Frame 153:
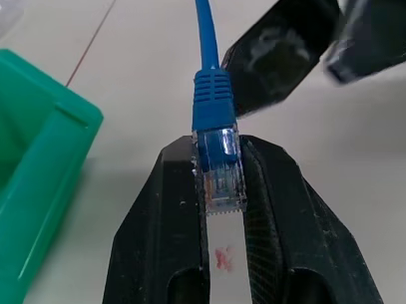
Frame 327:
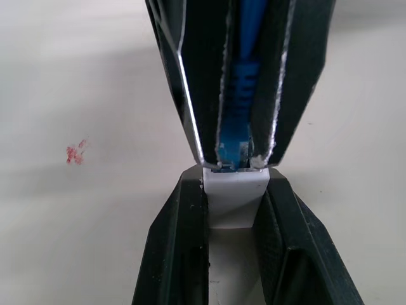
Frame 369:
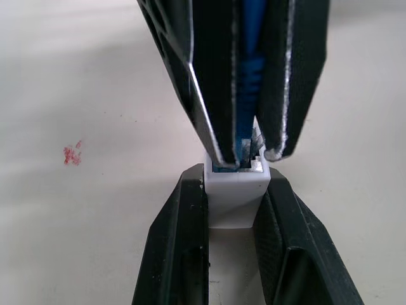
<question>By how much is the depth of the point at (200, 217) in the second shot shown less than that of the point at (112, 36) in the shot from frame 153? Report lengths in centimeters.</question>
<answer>28.0</answer>
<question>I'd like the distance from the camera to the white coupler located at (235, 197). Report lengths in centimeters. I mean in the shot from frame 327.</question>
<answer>7.4</answer>
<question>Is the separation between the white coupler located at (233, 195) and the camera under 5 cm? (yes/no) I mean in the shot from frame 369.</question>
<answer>No</answer>
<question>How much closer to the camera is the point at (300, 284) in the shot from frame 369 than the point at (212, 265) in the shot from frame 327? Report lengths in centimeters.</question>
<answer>2.4</answer>
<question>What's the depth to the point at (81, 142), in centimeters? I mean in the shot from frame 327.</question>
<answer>11.7</answer>
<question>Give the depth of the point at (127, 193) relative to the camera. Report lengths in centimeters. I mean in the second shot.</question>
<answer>10.2</answer>
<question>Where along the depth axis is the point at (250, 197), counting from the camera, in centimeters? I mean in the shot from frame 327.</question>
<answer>7.4</answer>
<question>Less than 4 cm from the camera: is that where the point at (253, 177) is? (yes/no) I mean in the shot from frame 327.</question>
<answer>No</answer>
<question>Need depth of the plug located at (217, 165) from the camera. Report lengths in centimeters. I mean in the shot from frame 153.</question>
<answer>8.7</answer>
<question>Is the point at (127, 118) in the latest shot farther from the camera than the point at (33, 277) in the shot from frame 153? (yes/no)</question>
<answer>No</answer>
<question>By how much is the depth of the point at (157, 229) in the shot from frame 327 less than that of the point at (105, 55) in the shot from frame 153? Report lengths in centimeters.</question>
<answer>25.6</answer>
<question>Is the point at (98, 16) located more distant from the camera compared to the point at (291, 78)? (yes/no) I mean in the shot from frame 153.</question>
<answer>Yes</answer>
